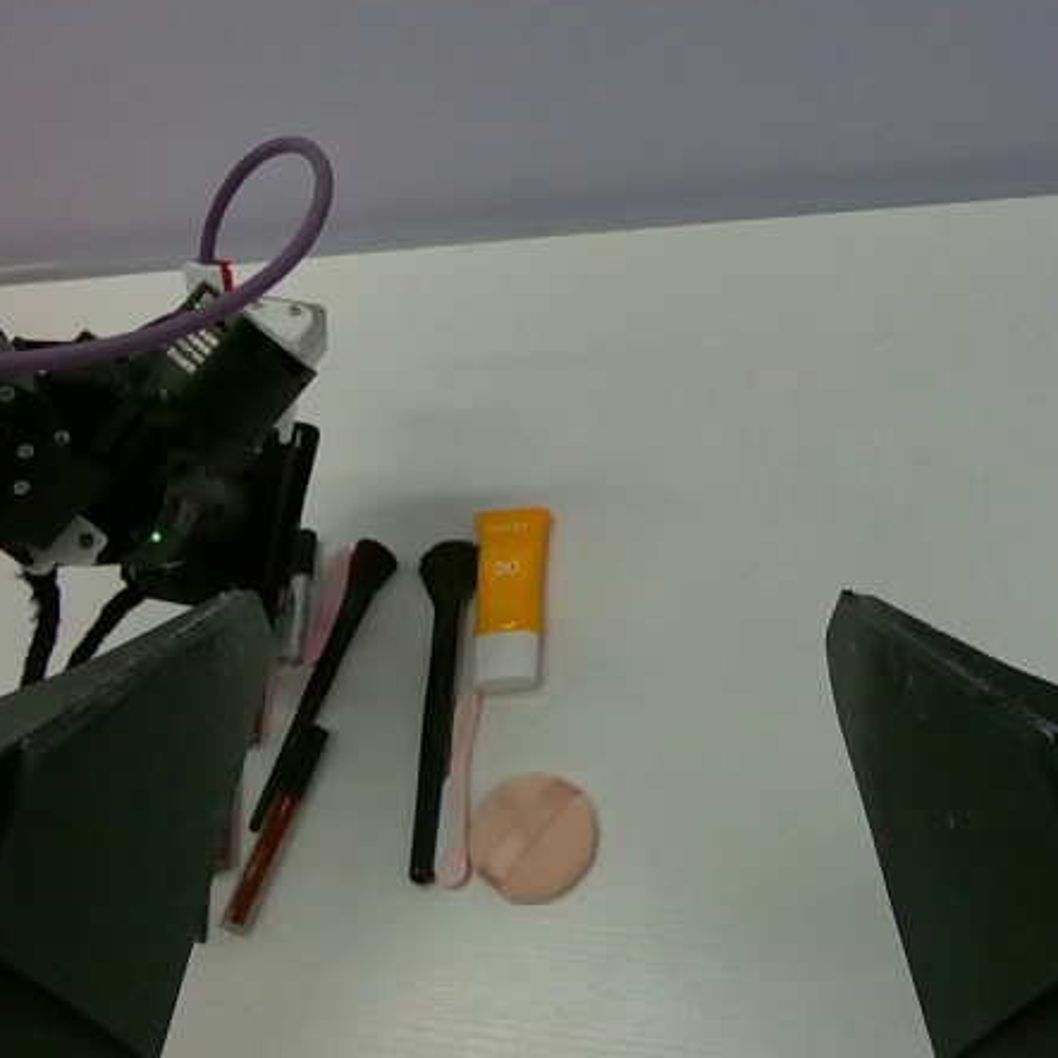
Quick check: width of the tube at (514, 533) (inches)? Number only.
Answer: 1.4
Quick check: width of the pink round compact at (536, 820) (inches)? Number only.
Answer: 2.4
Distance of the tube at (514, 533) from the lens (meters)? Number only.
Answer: 0.537
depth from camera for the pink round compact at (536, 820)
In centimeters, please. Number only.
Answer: 43.8
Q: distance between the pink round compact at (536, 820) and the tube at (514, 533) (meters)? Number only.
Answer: 0.163
